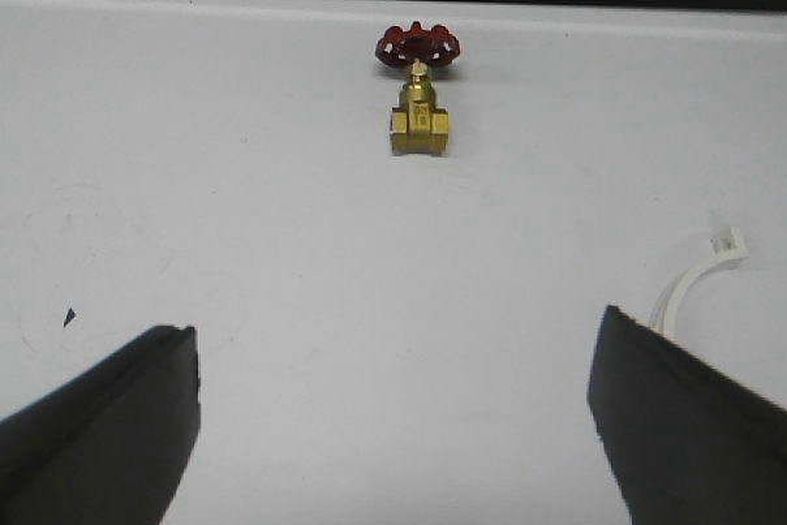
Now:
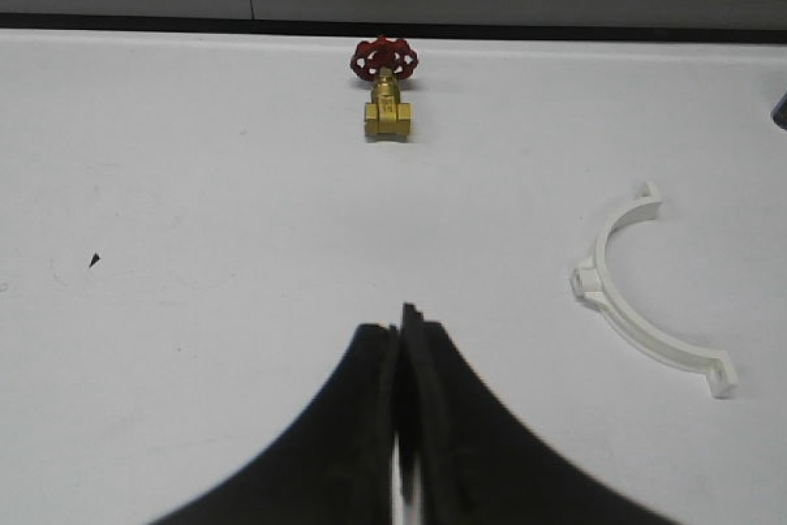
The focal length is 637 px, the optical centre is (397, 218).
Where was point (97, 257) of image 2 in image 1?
[72, 313]
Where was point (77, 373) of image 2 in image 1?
hidden
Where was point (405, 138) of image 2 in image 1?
[440, 152]
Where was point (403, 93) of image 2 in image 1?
[439, 88]
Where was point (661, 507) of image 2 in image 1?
out of view
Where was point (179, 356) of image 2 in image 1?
hidden
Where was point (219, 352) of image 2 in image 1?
[217, 445]
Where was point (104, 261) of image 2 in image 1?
[81, 318]
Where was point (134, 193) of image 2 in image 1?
[114, 225]
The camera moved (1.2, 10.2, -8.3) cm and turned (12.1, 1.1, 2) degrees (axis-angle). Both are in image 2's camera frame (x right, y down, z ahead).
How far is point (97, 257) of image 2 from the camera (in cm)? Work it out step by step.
Same point in image 1: (72, 313)
Lens distortion: small
With the camera's turn undone = (72, 313) rotated by (-12.1, -1.1, -2) degrees = (43, 472)
Shift in y = 472 - 257 = 215 px
Pixels from centre = 472 - 218 = 254 px
Depth = (focal length · move down - pixels from centre · move ahead) / shift = (637 · 10.2 - 254 · (-8.3)) / 215 = (6497.4 - (-2108.2)) / 215 = 8605.6 / 215 = 40.0 cm
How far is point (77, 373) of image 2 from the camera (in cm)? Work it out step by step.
Same point in image 1: hidden, so can't triangulate
Depth ≈ 35.4 cm
